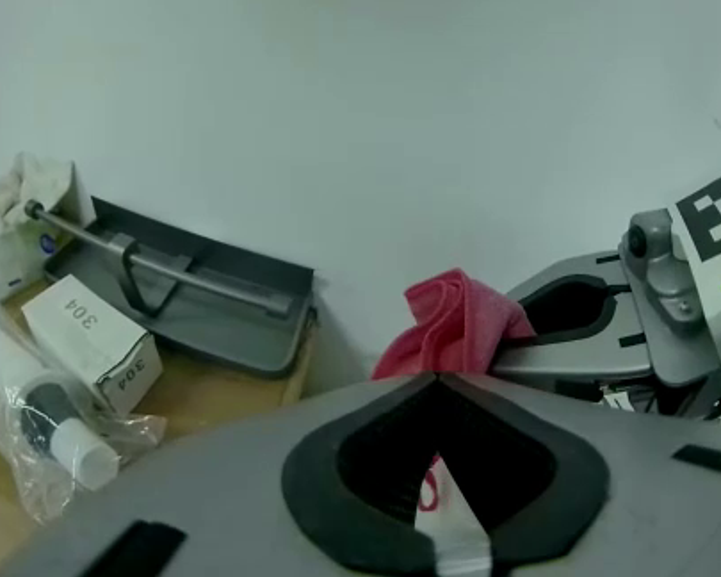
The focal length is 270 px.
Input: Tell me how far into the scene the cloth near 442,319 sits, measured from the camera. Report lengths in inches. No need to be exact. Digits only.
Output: 5
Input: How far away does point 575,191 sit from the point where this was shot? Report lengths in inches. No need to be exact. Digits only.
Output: 8
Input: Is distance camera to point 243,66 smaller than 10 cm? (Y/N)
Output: N
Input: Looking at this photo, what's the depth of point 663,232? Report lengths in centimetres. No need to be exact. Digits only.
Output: 7
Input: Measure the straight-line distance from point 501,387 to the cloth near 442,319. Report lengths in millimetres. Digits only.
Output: 45
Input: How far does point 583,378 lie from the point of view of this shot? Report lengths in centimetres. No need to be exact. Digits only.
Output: 10
